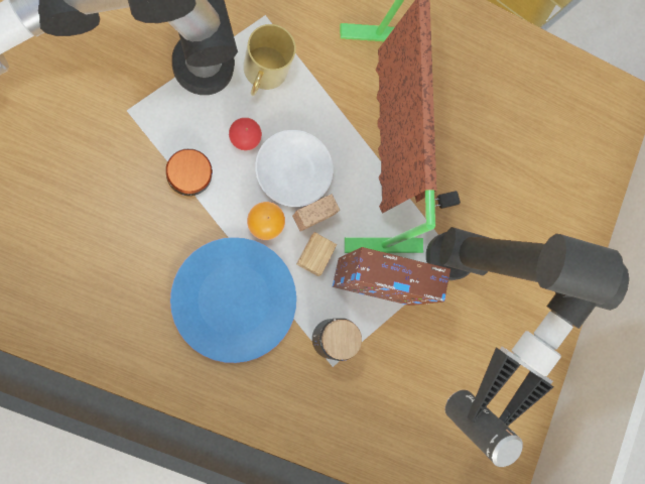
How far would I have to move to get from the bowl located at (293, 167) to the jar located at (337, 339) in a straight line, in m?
roughly 0.35 m
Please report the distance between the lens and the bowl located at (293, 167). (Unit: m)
roughly 1.40 m
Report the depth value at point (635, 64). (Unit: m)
roughly 2.64 m
